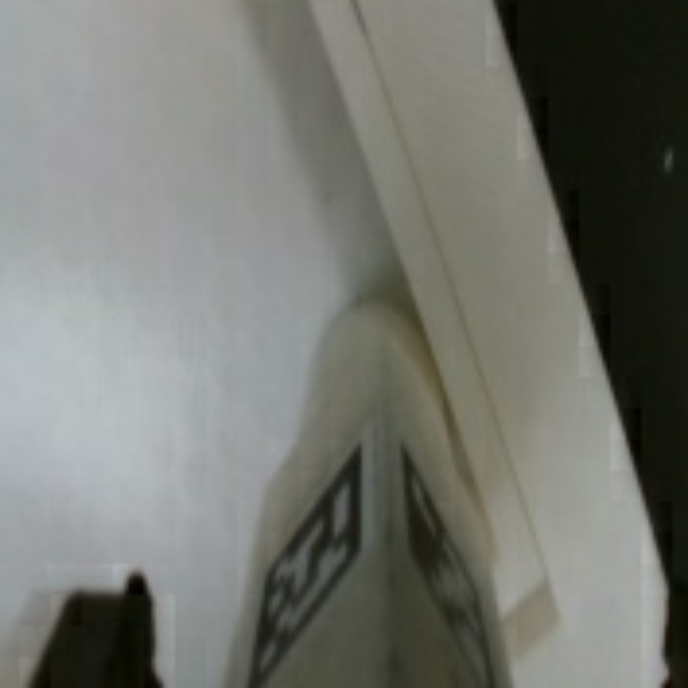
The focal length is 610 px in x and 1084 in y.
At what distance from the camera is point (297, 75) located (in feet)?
0.45

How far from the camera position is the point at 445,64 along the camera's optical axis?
11.0cm

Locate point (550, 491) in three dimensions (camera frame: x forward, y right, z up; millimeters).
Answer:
(123, 42, -17)

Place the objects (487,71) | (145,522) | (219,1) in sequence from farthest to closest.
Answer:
(145,522)
(219,1)
(487,71)

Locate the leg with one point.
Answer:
(363, 542)

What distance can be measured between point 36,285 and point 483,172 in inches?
4.15

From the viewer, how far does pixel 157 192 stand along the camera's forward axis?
0.472 feet

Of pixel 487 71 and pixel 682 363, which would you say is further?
pixel 682 363

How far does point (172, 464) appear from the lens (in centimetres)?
15.6

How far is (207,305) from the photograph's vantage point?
0.15m

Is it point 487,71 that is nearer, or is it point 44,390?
point 487,71

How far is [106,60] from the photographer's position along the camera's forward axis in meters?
0.14

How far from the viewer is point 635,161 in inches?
5.45

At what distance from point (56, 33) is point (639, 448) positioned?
14.8cm

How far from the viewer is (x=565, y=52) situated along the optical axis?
0.14m

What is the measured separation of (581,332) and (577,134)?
1.35 inches

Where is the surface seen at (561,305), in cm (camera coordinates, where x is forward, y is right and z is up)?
(11.6, 4.2, 0.4)

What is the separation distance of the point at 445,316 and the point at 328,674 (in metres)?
0.06
